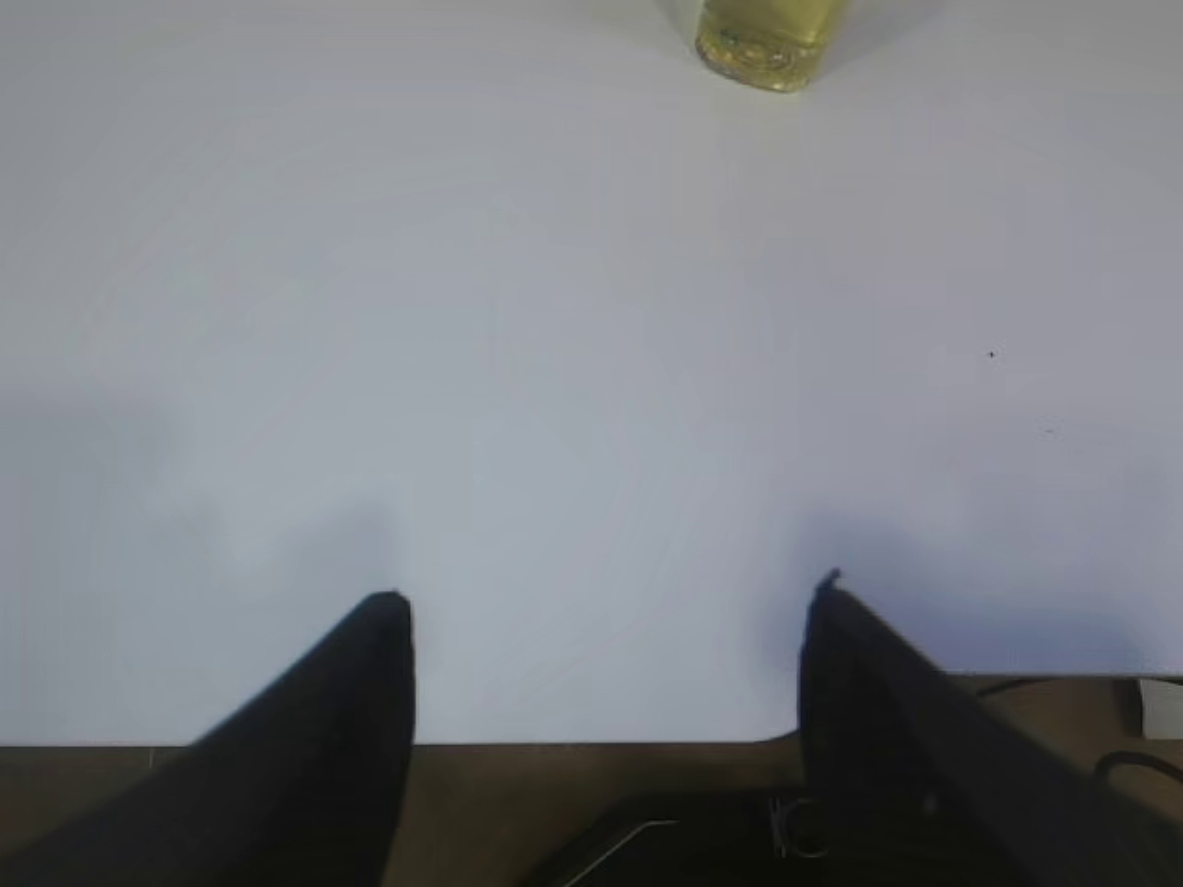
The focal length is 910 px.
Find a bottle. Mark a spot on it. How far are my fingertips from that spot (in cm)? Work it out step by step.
Where the fingertips would meet: at (608, 652), depth ≈ 12.0 cm
Bottle: at (766, 45), depth ≈ 41.9 cm
Ahead = object depth − fingertip depth = 41.9 − 12.0 = 29.9 cm
Right of the fingertips ≈ 7.8 cm
Down from the fingertips ≈ -20.0 cm
Total distance = √(ahead² + right² + down²) = √(29.9² + 7.8² + (-20.0)²) = 36.8 cm
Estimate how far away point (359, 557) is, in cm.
34.6
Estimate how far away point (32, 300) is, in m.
0.36
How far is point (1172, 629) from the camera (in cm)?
37.3
